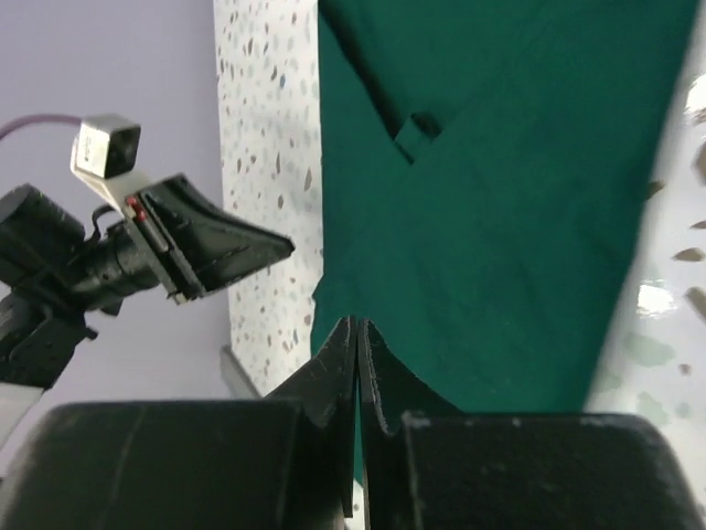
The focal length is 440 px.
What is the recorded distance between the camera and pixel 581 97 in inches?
8.16

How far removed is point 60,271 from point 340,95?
0.277 meters

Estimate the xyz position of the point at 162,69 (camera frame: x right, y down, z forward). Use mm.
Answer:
(-291, -296, 628)

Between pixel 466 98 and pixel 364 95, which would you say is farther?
pixel 364 95

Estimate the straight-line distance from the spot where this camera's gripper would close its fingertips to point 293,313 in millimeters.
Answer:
412

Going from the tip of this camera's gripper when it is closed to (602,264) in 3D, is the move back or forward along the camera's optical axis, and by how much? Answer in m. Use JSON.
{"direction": "forward", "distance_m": 0.064}

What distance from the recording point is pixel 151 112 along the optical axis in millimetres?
642

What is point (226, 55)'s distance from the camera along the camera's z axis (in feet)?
1.910

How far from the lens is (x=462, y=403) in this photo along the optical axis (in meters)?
0.302

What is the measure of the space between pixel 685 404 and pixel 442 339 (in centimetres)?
14.5

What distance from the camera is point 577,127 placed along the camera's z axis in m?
0.212

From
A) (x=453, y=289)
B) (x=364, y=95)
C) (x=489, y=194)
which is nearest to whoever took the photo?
(x=489, y=194)

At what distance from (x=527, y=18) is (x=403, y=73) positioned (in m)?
0.102

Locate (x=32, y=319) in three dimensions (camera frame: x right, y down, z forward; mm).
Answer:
(-275, 40, 358)

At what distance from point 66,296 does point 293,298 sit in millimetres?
241

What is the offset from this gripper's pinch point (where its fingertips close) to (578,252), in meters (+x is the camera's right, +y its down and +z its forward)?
(0.113, -0.028, 0.073)

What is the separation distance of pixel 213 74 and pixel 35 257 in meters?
0.438

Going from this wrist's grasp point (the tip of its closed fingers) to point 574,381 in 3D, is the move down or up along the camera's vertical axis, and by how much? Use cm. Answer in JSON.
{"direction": "down", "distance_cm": 4.2}

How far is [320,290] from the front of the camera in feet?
1.451

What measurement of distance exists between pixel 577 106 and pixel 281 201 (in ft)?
1.217

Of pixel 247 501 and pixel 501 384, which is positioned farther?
pixel 501 384

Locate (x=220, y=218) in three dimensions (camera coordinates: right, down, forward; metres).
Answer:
(-0.121, -0.046, 0.370)

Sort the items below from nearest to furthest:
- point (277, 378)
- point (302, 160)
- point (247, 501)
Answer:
point (247, 501), point (302, 160), point (277, 378)

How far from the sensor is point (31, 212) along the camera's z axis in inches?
12.99

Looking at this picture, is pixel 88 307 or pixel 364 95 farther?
pixel 88 307

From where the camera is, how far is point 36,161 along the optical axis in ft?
1.931

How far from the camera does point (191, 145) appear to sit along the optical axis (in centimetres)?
69.1
